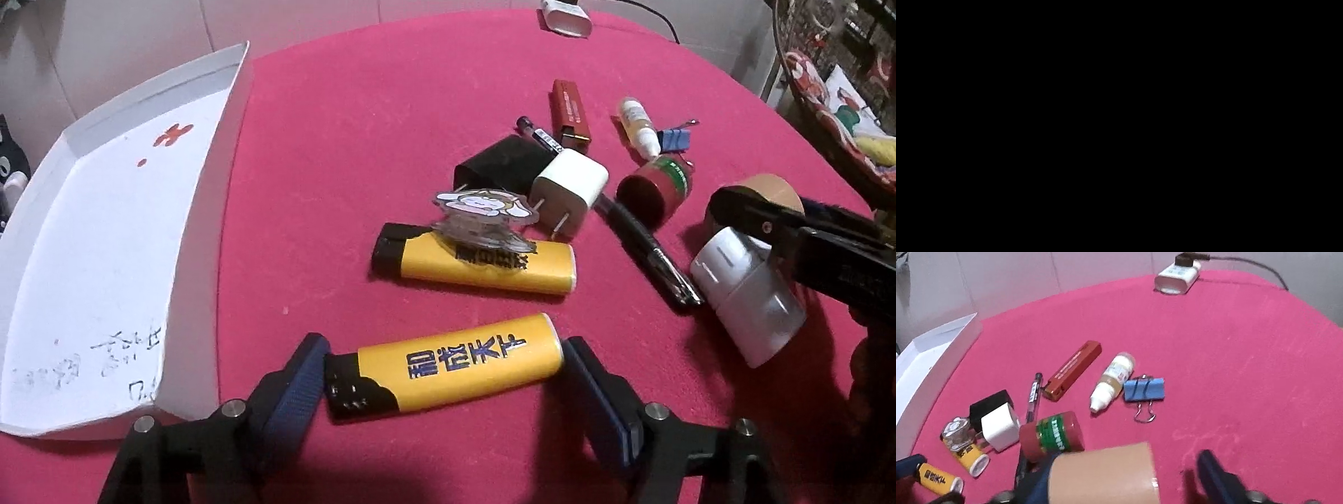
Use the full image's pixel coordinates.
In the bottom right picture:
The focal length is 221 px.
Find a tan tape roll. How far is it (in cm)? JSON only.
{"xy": [1107, 494], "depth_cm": 8.4}
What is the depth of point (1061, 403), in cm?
18.8
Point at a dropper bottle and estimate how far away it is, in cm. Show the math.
Position in the image: (1112, 380)
Endpoints: (1100, 377), (1121, 389)
Apparent size = sqrt((1121 - 1100)^2 + (389 - 377)^2) = 24 px
True size ≈ 1.9 cm
Depth = focal length * true size / apparent size = 221 * 1.9 / 24 = 17.5 cm
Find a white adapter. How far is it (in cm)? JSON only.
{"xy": [1176, 276], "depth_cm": 30.9}
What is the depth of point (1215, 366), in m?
0.197
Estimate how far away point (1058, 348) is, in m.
0.250
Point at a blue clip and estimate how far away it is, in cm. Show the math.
Position in the image: (1144, 389)
Endpoints: (1124, 398), (1163, 398)
Apparent size = 1163 - 1124 = 39 px
True size ≈ 3.1 cm
Depth = focal length * true size / apparent size = 221 * 3.1 / 39 = 17.6 cm
